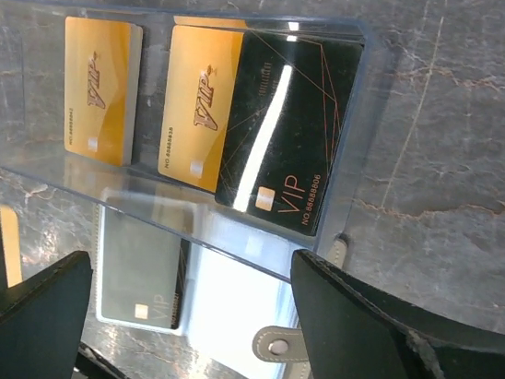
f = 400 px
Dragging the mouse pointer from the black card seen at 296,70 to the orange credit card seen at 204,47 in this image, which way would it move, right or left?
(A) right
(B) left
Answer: B
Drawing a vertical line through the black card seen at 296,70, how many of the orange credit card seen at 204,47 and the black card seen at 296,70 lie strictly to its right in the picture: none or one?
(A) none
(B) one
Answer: A
